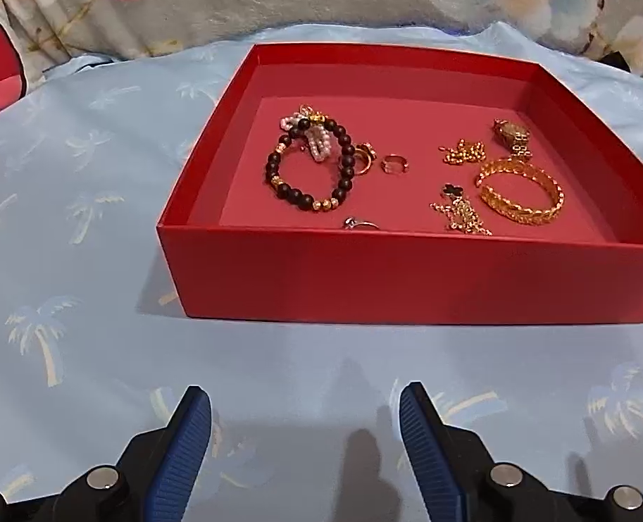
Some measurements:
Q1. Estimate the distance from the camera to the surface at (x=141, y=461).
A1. 7.8 centimeters

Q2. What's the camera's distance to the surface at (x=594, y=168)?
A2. 24.2 centimeters

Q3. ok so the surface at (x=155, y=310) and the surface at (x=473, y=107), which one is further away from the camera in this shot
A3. the surface at (x=473, y=107)

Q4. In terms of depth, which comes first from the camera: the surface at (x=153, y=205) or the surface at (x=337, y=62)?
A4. the surface at (x=153, y=205)

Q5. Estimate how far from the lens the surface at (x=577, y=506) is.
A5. 6.6 centimeters

